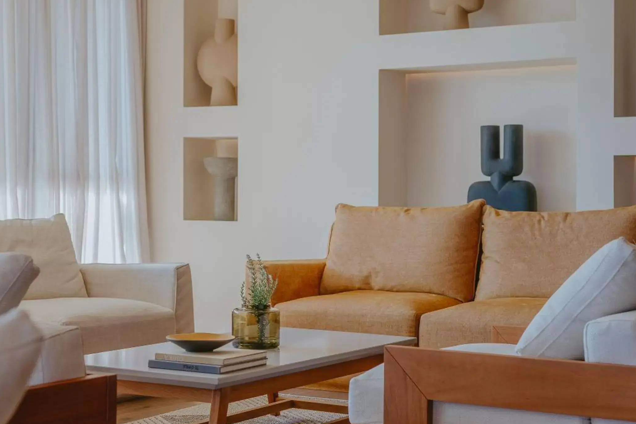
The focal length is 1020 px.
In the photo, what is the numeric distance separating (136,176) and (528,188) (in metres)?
2.37

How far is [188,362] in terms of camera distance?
2.92 metres

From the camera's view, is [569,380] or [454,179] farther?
[454,179]

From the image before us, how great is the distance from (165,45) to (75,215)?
4.01 feet

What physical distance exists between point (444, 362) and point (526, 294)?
205cm

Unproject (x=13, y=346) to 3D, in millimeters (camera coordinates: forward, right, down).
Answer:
(995, -301, 133)

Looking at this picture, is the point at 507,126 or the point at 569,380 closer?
the point at 569,380

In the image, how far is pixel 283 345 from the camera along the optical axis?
3.50 metres

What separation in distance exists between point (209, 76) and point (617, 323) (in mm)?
4195

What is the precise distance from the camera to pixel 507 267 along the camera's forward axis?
15.0 ft

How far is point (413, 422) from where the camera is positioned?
2.57m

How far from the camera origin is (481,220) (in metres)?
4.83

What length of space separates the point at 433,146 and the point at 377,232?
1.08m

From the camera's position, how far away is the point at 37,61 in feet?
18.4

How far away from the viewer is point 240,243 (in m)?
6.03

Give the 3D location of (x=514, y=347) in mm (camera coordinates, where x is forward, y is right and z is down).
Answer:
(3002, 570, 392)

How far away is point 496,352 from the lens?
2786mm

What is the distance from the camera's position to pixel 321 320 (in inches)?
175

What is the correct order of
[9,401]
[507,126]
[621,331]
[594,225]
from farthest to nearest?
[507,126], [594,225], [621,331], [9,401]

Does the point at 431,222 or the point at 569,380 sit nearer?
the point at 569,380

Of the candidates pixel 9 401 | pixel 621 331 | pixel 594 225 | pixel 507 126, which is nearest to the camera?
pixel 9 401

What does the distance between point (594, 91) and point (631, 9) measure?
49cm

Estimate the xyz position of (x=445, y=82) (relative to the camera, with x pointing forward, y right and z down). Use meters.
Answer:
(5.80, 0.72, -0.73)
